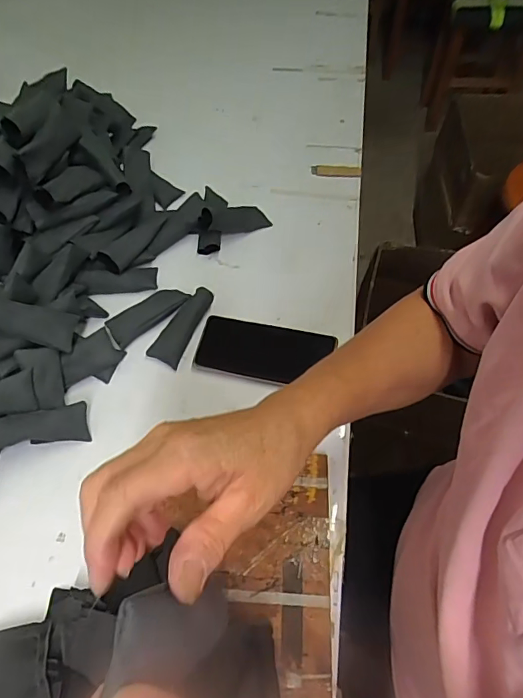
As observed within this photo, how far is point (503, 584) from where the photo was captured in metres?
0.257

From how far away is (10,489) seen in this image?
1.561ft

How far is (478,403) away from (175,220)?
18.36 inches

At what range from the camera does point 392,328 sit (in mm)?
349

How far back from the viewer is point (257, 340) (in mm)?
544

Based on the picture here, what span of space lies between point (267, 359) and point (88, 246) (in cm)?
26.4

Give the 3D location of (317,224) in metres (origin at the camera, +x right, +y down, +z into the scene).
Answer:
(0.081, -0.178, 0.662)

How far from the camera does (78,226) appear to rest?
22.97 inches

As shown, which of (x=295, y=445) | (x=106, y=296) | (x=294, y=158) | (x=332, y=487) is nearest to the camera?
(x=295, y=445)

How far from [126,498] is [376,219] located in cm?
162.2

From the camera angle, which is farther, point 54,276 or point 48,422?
point 54,276

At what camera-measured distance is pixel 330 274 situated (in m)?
0.633

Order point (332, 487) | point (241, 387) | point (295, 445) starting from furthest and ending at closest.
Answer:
point (241, 387)
point (332, 487)
point (295, 445)

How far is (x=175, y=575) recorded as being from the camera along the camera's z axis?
190 millimetres

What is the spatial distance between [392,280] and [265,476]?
889 mm

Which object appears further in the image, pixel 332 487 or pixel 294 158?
pixel 294 158

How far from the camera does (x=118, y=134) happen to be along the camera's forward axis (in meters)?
0.739

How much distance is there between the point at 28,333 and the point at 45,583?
0.245 m

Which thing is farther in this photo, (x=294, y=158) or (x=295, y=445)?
(x=294, y=158)

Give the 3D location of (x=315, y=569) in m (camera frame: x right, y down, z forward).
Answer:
(0.050, 0.202, 0.424)

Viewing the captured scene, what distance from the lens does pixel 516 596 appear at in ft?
0.814

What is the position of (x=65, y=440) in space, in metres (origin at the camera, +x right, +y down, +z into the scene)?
(-0.210, 0.098, 0.493)

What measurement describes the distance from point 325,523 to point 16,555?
0.300 metres
